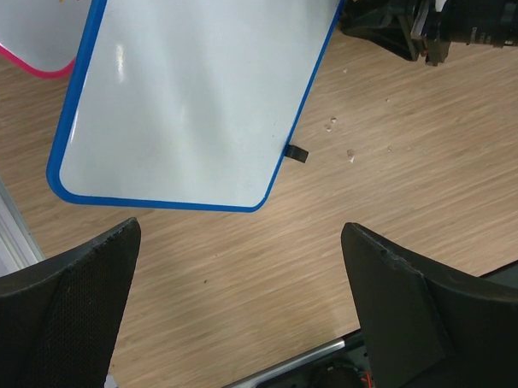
Which side would I find the whiteboard located at (194, 71) on relative to my fingers, left or right?
1) right 2) left
Answer: 2
From where this photo was taken, how far away is the whiteboard located at (194, 71)?
1) 9.1 centimetres 2) 37.7 centimetres 3) 14.6 centimetres 4) 23.4 centimetres
Answer: 4
